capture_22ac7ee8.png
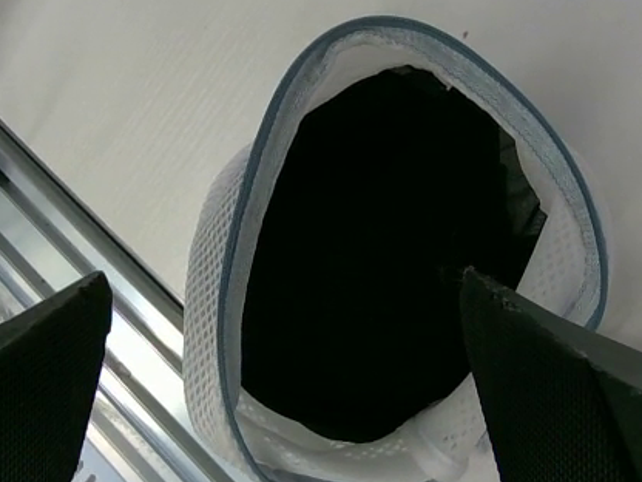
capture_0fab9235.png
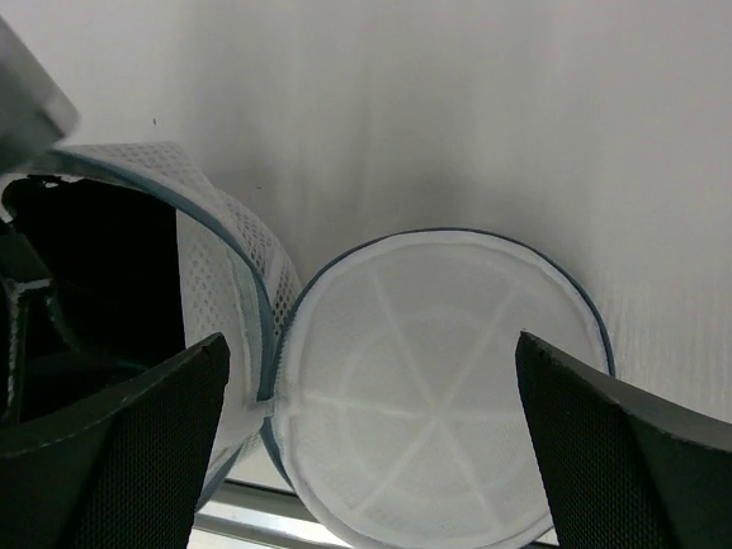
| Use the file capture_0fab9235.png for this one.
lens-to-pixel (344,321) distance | 22.5 centimetres |
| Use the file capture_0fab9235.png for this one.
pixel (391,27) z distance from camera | 25.6 centimetres |
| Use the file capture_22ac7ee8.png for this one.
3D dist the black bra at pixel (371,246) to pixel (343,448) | 8.0 centimetres |
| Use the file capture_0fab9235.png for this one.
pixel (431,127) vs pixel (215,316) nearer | pixel (215,316) |
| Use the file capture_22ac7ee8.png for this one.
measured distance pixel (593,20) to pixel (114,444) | 34.2 centimetres |
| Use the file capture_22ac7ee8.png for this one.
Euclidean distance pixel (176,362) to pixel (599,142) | 24.8 centimetres |
